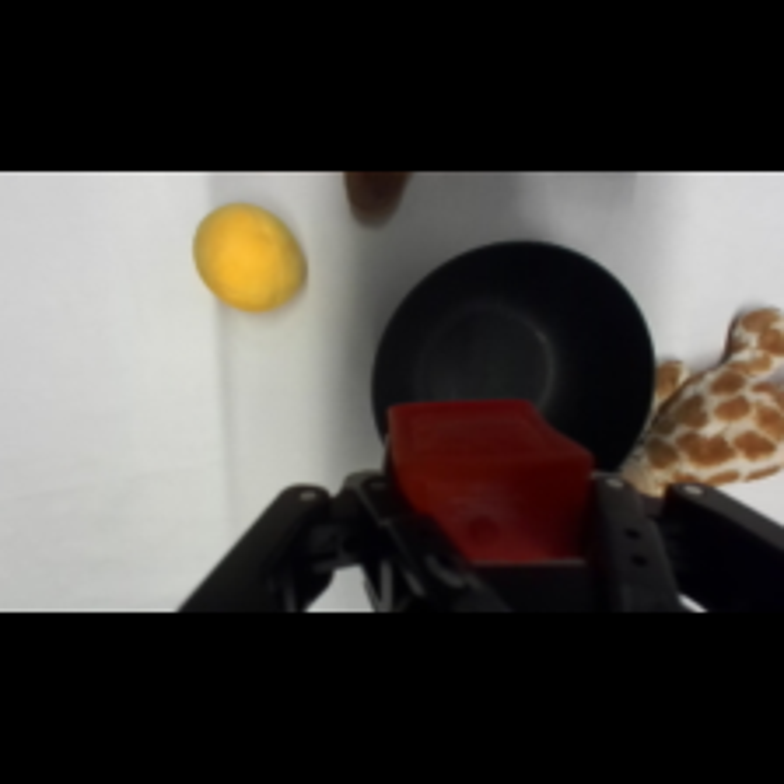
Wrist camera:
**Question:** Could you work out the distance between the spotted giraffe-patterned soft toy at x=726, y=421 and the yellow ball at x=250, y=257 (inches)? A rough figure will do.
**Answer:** ~13 inches

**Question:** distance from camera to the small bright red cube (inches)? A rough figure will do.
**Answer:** ~4 inches

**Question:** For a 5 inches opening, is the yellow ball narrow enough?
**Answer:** yes

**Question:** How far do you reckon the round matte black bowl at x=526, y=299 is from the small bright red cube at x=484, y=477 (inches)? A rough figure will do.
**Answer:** ~9 inches

